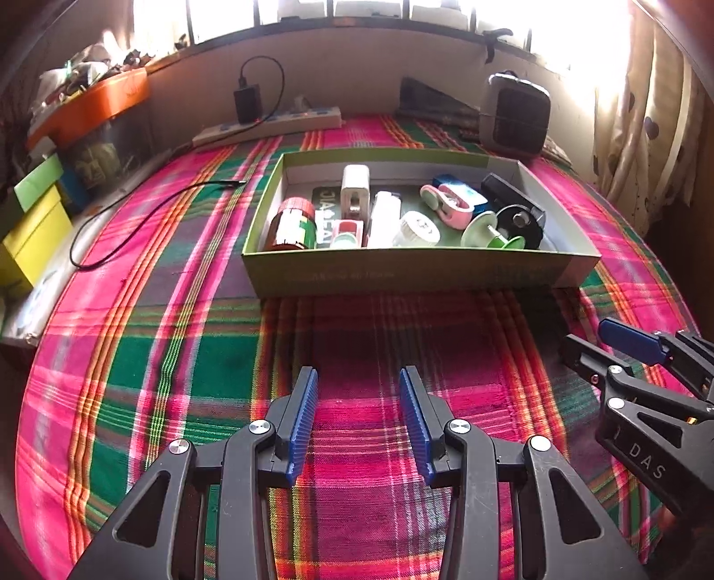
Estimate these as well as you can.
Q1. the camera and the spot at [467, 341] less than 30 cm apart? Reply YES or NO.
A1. YES

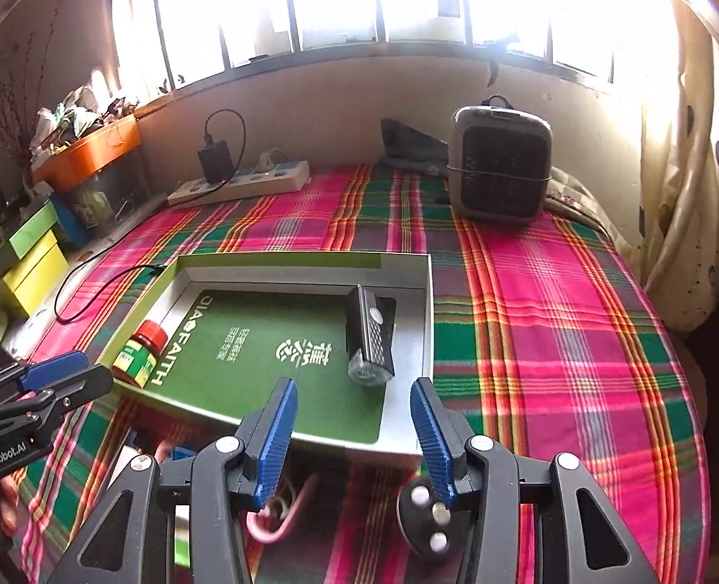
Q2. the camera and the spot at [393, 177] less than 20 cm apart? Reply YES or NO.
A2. NO

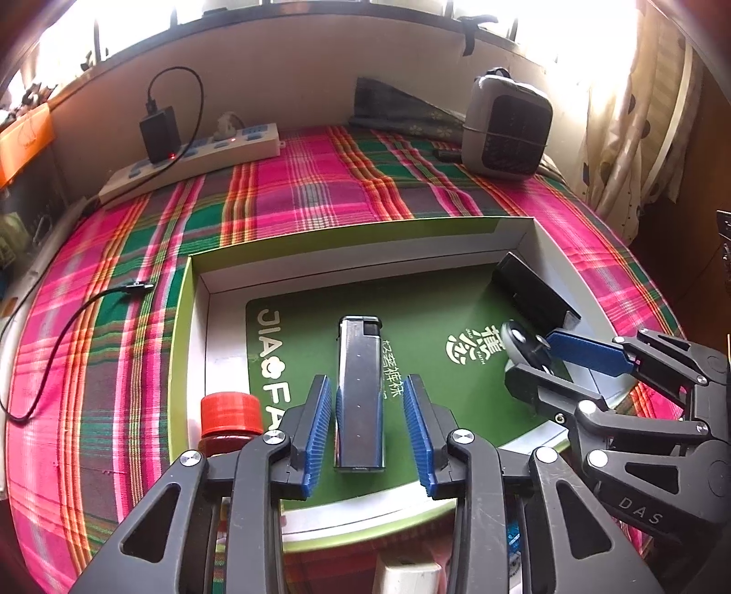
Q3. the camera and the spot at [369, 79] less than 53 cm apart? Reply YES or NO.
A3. YES

